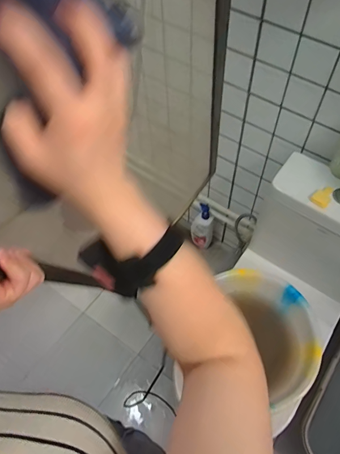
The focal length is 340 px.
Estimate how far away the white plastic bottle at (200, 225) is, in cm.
155.3
